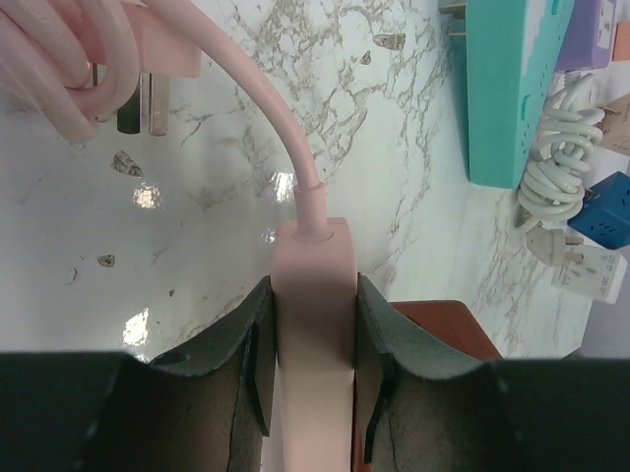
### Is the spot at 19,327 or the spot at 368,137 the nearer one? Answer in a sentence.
The spot at 19,327 and the spot at 368,137 differ in depth, and the closer of them is the spot at 19,327.

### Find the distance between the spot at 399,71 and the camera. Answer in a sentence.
In camera coordinates, the spot at 399,71 has a depth of 8.3 in.

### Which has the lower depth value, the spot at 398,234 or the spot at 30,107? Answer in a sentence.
Comparing the spot at 398,234 with the spot at 30,107, the nearer to the camera is the spot at 30,107.

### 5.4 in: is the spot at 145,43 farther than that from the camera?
No

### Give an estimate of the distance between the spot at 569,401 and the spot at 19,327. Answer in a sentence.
The vector from the spot at 569,401 to the spot at 19,327 has a length of 5.7 in.

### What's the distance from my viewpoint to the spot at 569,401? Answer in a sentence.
From the viewpoint of this photo, the spot at 569,401 is 1.3 in away.

